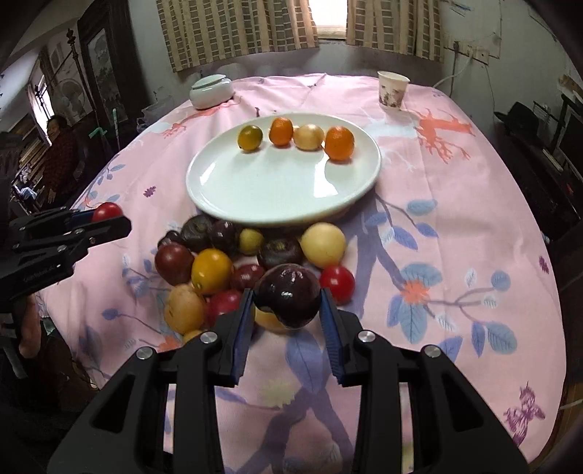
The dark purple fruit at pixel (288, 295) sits 10.1 centimetres from the camera.
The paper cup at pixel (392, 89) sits 36.3 centimetres from the camera.
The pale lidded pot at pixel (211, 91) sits 51.1 centimetres from the camera.
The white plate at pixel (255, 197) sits 26.2 centimetres from the camera.
